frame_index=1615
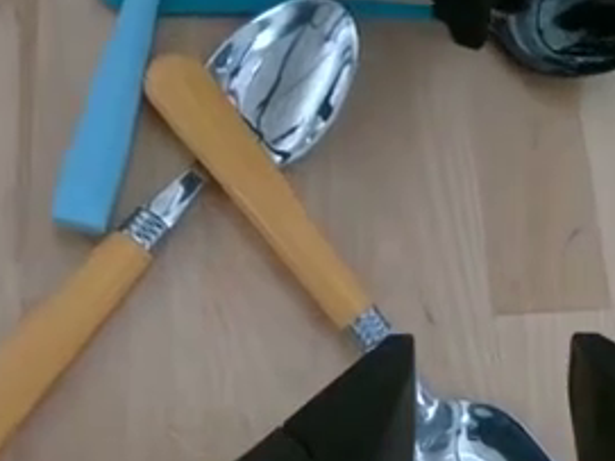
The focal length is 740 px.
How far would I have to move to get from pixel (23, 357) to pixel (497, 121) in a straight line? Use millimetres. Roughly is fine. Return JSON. {"result_mm": 168}
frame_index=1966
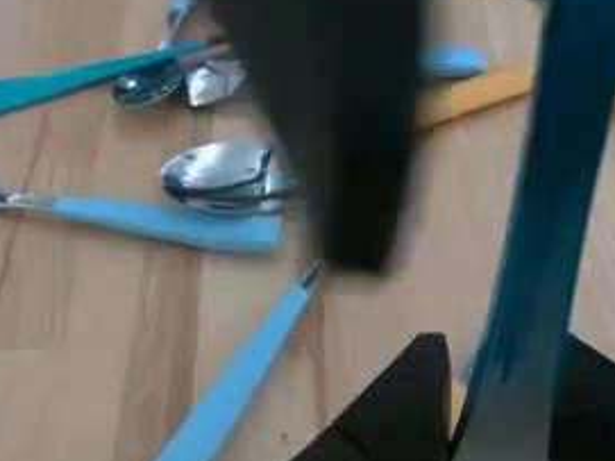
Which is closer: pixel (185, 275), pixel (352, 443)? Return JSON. {"result": "pixel (352, 443)"}
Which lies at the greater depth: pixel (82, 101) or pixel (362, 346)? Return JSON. {"result": "pixel (82, 101)"}
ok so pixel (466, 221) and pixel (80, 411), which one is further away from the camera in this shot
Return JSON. {"result": "pixel (466, 221)"}
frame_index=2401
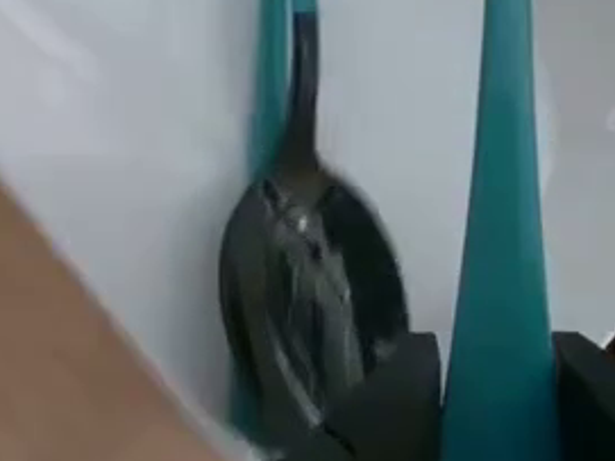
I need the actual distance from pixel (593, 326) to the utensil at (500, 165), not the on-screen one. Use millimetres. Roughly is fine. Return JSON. {"result_mm": 84}
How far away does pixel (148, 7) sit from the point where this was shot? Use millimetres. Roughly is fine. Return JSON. {"result_mm": 145}
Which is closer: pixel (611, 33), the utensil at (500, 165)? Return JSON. {"result": "utensil at (500, 165)"}
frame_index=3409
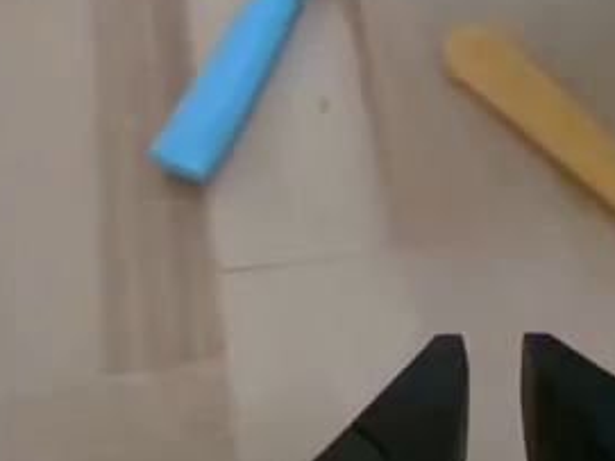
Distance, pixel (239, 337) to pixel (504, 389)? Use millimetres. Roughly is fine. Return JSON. {"result_mm": 66}
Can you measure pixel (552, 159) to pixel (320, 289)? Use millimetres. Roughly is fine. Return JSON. {"result_mm": 74}
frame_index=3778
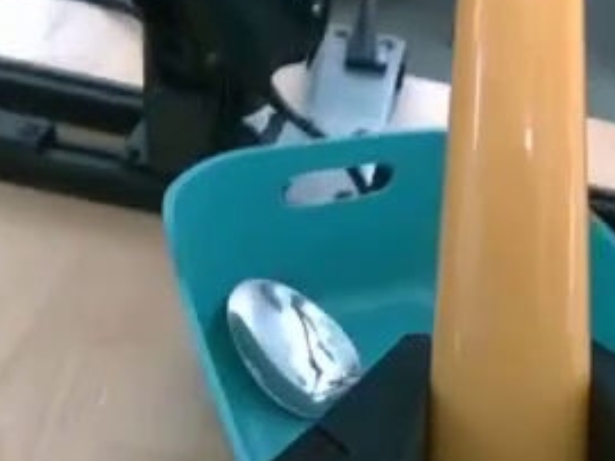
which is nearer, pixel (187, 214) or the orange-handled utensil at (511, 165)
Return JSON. {"result": "orange-handled utensil at (511, 165)"}
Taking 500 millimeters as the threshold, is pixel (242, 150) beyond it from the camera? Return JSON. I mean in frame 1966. {"result": false}
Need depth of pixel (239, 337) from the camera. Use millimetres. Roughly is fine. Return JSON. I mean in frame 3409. {"result_mm": 179}
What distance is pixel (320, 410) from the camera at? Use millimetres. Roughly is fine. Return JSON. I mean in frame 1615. {"result_mm": 79}
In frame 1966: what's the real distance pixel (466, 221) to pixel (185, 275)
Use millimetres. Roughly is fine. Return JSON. {"result_mm": 119}
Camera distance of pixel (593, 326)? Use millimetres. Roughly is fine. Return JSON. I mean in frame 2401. {"result_mm": 161}
